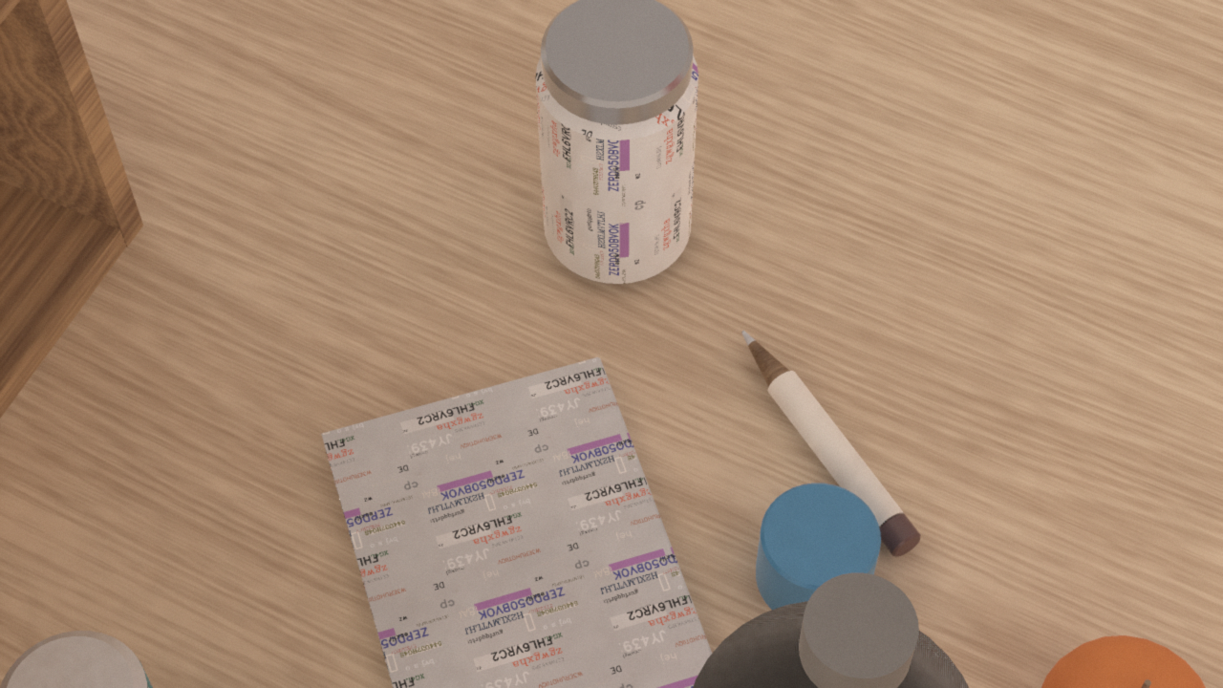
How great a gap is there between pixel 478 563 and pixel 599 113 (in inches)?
7.85

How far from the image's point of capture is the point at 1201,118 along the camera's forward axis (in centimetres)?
100.6

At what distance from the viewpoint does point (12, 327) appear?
924 mm

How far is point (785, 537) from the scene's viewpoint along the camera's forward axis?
2.744 feet

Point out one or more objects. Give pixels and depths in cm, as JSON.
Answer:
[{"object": "cylinder", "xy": [813, 542], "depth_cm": 83.5}, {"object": "jar", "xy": [616, 138], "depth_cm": 85.4}]

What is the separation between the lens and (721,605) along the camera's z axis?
2.833ft

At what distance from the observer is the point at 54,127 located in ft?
2.96

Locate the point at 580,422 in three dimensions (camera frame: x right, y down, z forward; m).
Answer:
(-0.014, 0.035, 0.898)

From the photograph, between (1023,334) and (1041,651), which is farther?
(1023,334)

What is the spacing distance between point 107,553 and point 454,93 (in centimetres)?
29.6

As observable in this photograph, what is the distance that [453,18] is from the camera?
1.04 meters

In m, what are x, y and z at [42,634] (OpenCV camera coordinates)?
(-0.244, 0.124, 0.857)

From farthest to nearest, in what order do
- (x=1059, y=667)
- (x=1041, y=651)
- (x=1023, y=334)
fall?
(x=1023, y=334) → (x=1041, y=651) → (x=1059, y=667)

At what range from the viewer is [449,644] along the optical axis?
84.1cm

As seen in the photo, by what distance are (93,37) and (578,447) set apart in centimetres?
35.8

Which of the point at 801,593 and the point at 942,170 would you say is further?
the point at 942,170

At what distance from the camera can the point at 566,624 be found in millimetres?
845

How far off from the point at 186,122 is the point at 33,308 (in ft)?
0.44
